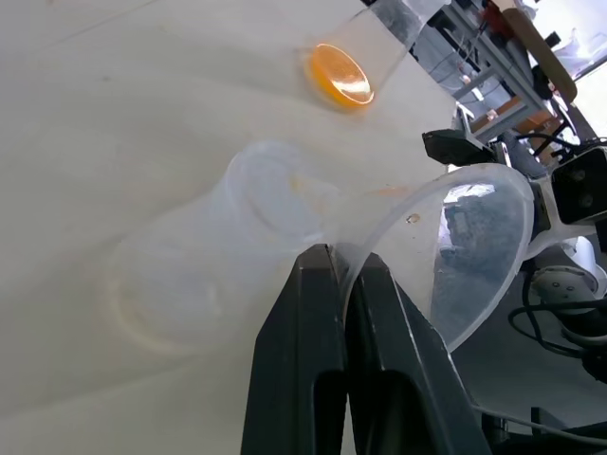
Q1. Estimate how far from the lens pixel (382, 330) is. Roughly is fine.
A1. Roughly 6 centimeters.

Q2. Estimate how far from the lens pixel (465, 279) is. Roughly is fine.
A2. Roughly 14 centimeters.

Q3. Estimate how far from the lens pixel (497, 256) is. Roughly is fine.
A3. Roughly 13 centimeters.

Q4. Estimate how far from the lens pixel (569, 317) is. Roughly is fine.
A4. Roughly 37 centimeters.

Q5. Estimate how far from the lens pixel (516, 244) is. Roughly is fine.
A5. Roughly 13 centimeters.

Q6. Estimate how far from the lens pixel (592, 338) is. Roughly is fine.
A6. Roughly 37 centimeters.

